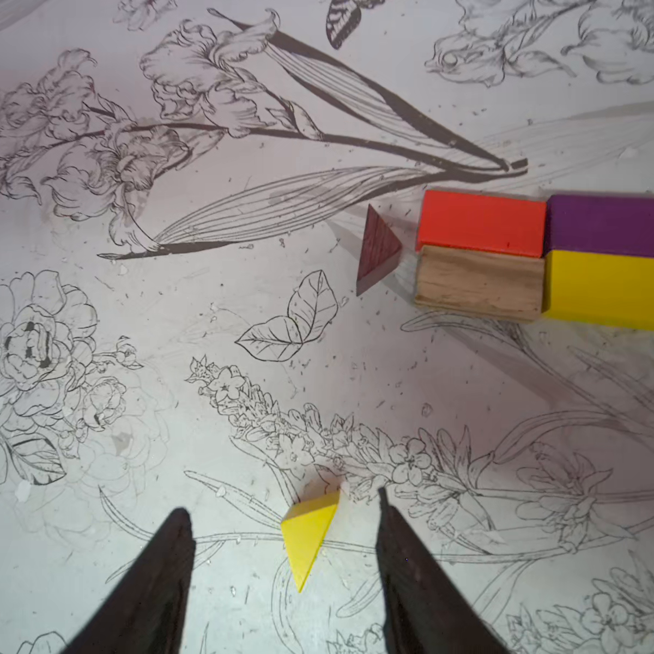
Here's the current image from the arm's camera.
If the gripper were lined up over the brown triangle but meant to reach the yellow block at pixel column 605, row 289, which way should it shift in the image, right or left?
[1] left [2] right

[2] right

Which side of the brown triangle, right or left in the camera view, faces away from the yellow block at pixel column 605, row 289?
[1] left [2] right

[1] left

